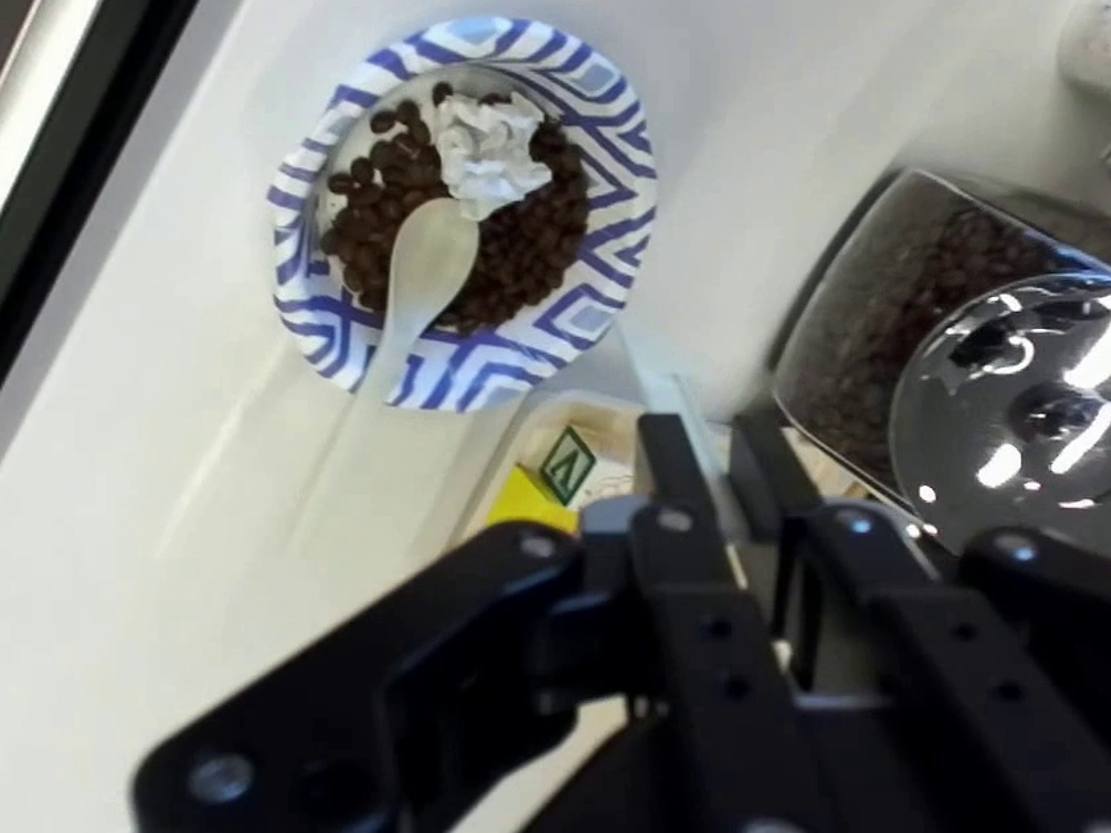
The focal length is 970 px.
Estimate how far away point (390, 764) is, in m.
0.088
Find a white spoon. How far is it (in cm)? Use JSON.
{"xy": [432, 256], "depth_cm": 36.8}
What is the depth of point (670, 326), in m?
0.474
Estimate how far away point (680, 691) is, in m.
0.088
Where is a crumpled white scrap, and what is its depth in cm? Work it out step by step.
Pixel: (492, 154)
Opposite edges: (480, 100), (507, 204)
Size in the image = sqrt((507 - 480)^2 + (204 - 100)^2) = 107 px
True size: about 3.7 cm
Distance = focal length * true size / size in the image = 970 * 3.7 / 107 = 33.5 cm
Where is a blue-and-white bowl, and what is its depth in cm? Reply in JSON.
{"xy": [619, 187], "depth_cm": 37.7}
